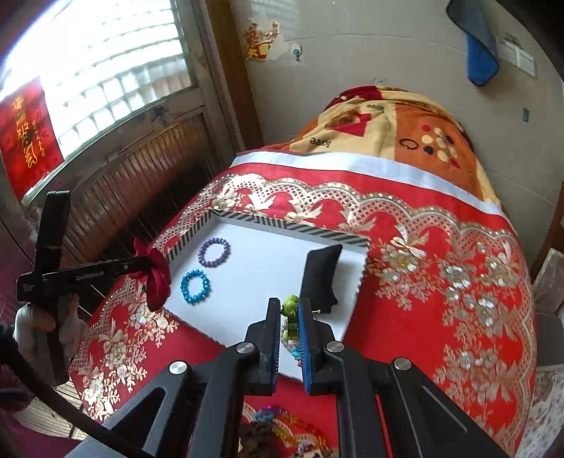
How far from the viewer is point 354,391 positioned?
0.163 ft

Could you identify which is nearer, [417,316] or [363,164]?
[417,316]

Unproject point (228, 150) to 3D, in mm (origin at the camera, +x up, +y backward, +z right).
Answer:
(390, -773, -216)

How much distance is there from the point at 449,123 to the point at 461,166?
0.581 ft

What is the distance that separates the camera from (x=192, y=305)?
32.8cm

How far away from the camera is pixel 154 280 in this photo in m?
0.231

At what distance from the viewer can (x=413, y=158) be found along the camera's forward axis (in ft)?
1.261

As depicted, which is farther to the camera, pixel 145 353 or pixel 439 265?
pixel 439 265

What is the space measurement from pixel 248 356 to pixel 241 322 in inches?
9.45

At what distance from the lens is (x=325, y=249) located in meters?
0.324

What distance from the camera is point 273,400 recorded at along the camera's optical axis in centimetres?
21.8

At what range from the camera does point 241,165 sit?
0.546m

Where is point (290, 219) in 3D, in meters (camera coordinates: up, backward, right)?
(0.062, -0.433, 0.013)

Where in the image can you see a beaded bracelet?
(289, 313)

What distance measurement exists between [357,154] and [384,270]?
26.6cm

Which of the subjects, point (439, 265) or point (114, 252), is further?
point (114, 252)

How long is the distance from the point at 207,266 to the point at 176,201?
0.388 meters

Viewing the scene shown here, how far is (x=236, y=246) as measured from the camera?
402mm
